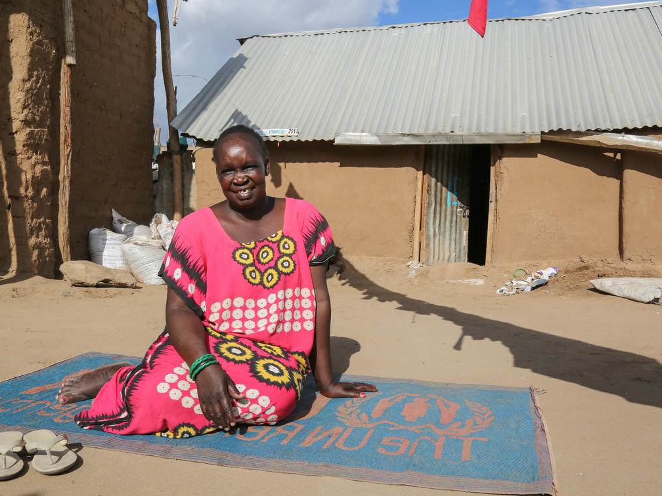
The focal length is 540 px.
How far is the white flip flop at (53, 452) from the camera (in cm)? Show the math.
Edges: (27, 452), (74, 452)
Physical span ≈ 17.8 cm
Apparent span = 74 - 27 = 47 px
Depth = focal length × physical span / apparent span = 540 × 17.8 / 47 = 204.5 cm
